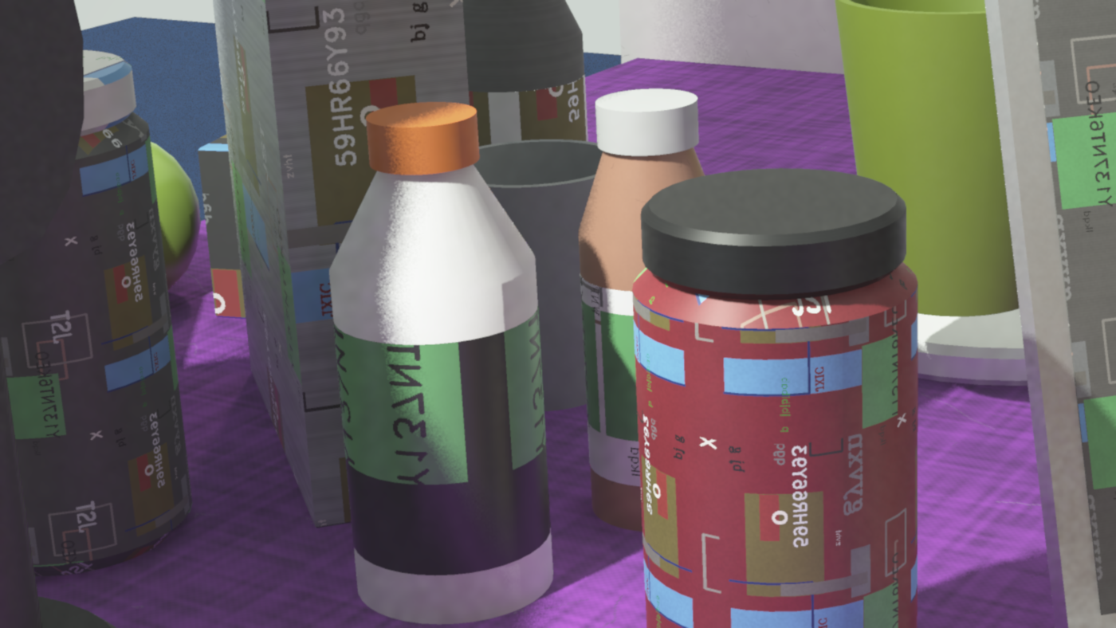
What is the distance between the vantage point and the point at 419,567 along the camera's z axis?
58.4 centimetres

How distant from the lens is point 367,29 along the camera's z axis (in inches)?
24.14

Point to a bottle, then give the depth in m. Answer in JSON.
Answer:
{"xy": [440, 380], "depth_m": 0.566}

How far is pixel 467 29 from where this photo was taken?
31.49 inches

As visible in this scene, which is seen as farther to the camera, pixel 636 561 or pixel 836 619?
pixel 636 561

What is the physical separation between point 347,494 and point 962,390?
0.23 m

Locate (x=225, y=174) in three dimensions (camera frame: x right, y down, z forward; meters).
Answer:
(-0.132, -0.056, 0.840)

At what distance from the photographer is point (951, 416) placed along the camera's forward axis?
2.354 ft

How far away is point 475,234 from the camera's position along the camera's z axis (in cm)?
56.5

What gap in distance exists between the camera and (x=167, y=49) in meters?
6.35

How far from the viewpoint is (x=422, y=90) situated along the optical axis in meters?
0.62

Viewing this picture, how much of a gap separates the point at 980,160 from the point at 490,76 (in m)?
0.21

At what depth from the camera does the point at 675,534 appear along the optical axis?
0.49 meters

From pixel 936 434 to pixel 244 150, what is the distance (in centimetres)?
25.1

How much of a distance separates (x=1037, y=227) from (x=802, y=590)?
11.5 cm

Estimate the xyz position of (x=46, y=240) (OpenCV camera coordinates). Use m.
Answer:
(-0.144, -0.021, 0.596)

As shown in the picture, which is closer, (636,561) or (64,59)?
(64,59)
